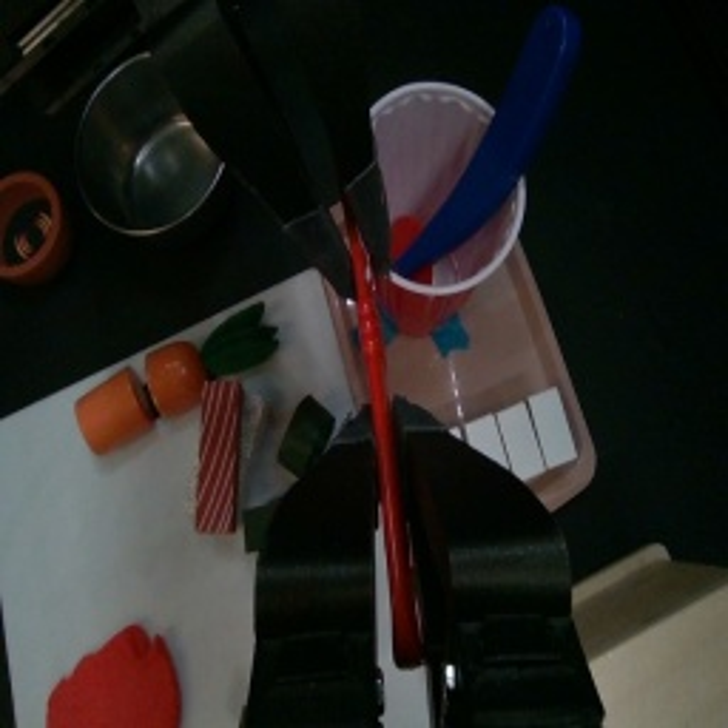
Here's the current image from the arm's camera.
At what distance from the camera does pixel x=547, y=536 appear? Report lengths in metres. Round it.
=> 0.07 metres
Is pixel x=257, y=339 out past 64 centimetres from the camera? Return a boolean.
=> false
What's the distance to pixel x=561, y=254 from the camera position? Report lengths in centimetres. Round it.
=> 34 centimetres
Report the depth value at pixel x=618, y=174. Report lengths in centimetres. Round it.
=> 36 centimetres
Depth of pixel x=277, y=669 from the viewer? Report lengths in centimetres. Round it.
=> 7 centimetres
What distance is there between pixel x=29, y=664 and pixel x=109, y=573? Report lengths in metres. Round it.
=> 0.06 metres
